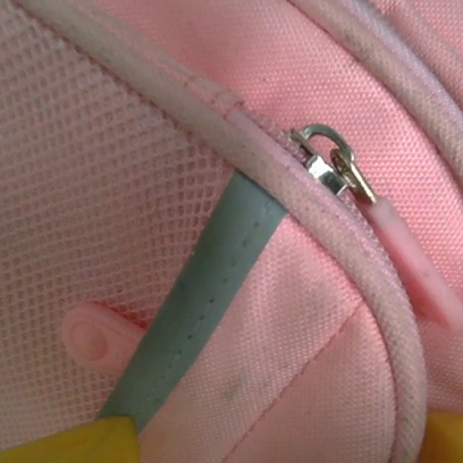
Panning a tight window horizontally from the piped pocket toward the grey strip: is that a pan to the left or right? Return JSON. Answer: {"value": "left"}
Would the left-right distance between the grey strip and the piped pocket start shrinking if the grey strip rolled toward the right of the picture? Return JSON. Answer: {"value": "yes"}
